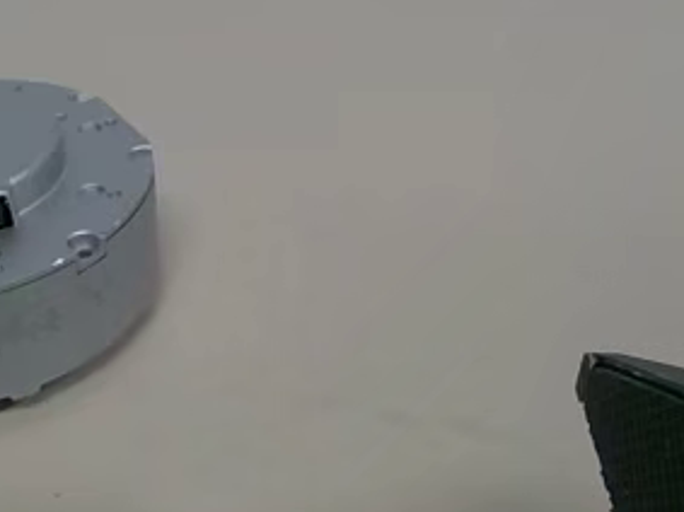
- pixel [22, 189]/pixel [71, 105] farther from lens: Pixel [71, 105]
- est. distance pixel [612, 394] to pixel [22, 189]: 11.6 centimetres
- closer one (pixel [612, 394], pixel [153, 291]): Pixel [612, 394]
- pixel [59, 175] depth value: 18.6 centimetres
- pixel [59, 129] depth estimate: 18.9 centimetres
